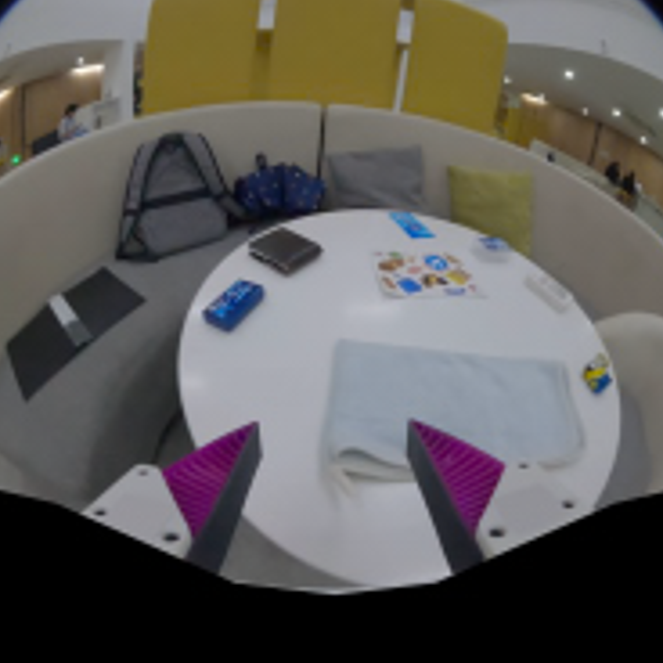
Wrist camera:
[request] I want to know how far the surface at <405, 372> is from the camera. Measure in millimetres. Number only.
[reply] 415
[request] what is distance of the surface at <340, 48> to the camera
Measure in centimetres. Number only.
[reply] 95.1
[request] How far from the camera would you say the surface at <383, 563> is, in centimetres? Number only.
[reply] 24.4
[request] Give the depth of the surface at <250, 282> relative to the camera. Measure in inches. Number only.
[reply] 19.5
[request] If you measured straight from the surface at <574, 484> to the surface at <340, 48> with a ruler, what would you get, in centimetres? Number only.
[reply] 161.9
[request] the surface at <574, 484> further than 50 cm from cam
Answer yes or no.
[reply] No.
